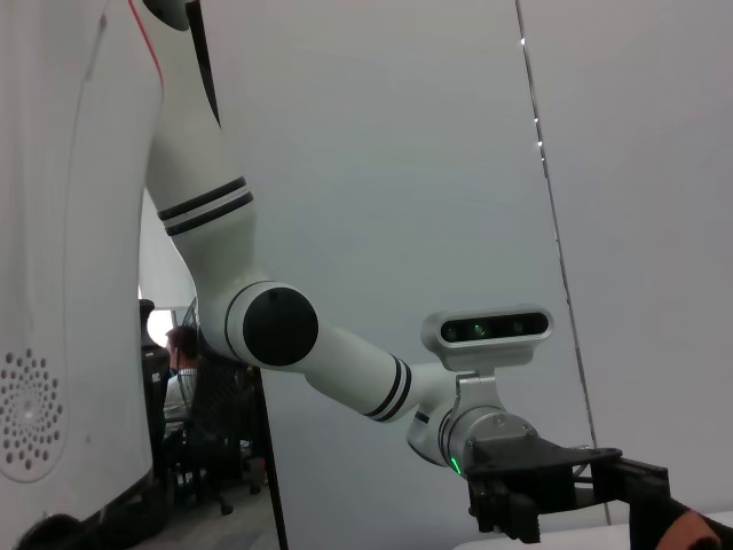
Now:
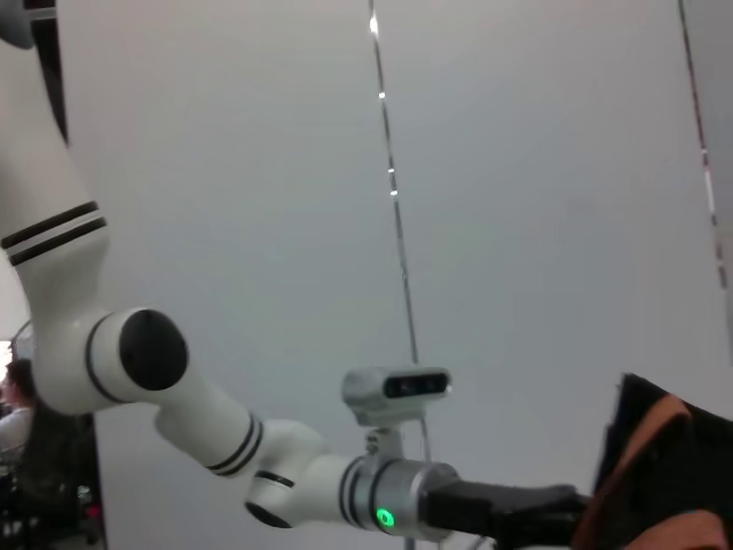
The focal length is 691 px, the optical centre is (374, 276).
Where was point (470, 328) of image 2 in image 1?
[627, 280]
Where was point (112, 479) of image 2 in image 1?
[278, 433]
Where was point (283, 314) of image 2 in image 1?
[430, 273]
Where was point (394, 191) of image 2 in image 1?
[540, 142]
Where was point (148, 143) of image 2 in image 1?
[293, 112]
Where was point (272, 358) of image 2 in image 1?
[420, 316]
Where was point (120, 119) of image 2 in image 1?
[267, 91]
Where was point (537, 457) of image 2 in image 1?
[707, 415]
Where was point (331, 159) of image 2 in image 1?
[473, 113]
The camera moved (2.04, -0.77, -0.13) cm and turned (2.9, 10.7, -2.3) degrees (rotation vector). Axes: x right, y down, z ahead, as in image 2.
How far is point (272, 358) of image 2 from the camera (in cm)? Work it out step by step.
Same point in image 1: (420, 316)
Lens distortion: small
With the camera's turn undone = (420, 316) rotated by (-2.9, -10.7, 2.3) degrees = (288, 351)
Shift in x = 288 - 272 = 16 px
Pixels from centre = 288 - 374 = -86 px
Depth = (focal length × move right - pixels from centre × move ahead) / shift = (691 × 2.04 - (-86) × (-0.13)) / 16 = (1409.64 - 11.18) / 16 = 1398.46 / 16 = 87.4 cm
